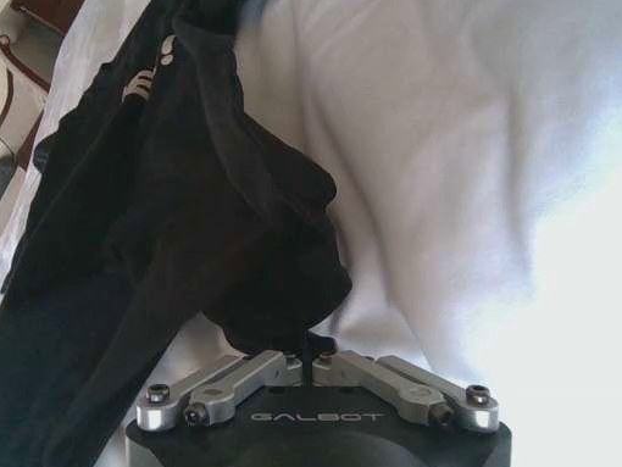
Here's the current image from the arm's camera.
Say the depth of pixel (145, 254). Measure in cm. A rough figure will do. I'd estimate 32 cm.
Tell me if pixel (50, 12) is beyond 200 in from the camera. No.
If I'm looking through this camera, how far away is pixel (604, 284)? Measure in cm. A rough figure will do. 16 cm or so.
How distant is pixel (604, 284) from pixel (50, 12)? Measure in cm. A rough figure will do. About 334 cm apart.
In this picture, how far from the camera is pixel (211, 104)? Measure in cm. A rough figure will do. About 27 cm.
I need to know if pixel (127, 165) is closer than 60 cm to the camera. Yes.
